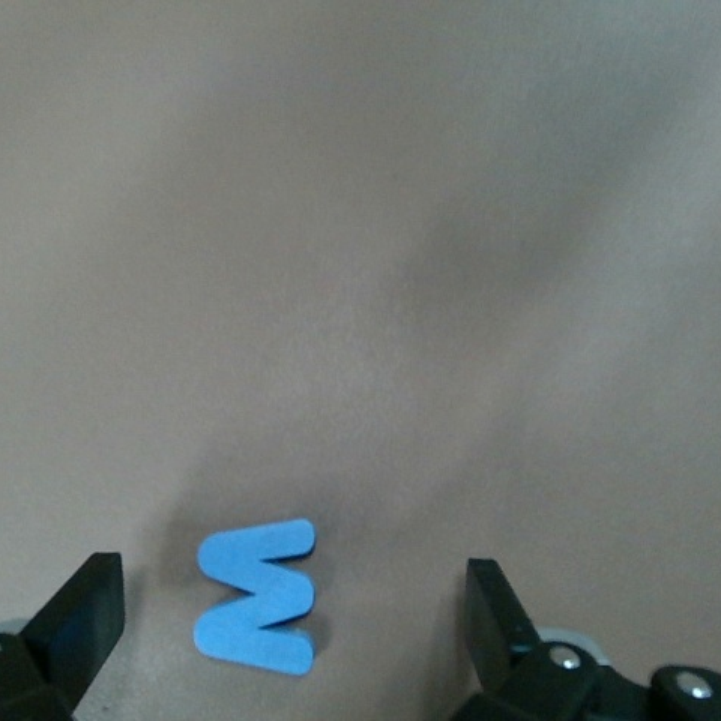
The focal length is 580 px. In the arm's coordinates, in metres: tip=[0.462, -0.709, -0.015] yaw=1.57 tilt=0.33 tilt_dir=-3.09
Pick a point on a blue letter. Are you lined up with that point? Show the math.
Blue letter: at (232, 631)
Spot straight below the gripper: (295, 587)
Offset right in the image ~ -0.016 m
Offset up in the image ~ -0.009 m
Image right, in the arm's axes = (cos(yaw), sin(yaw)) = (cos(1.57), sin(1.57)) = (0.001, 1.000)
Image up, in the arm's axes = (-sin(yaw), cos(yaw)) = (-1.000, 0.001)
Move = offset right * image right + offset up * image up = -0.016 * (0.001, 1.000) + (-0.009) * (-1.000, 0.001) = (0.009, -0.016) m
Target = tip + move = (0.462, -0.709) + (0.009, -0.016) = (0.471, -0.725) m
Distance to move = sqrt(0.009**2 + (-0.016)**2) = 0.018 m
Lined up (within 0.02 m)? 0.018 < 0.02, so yes
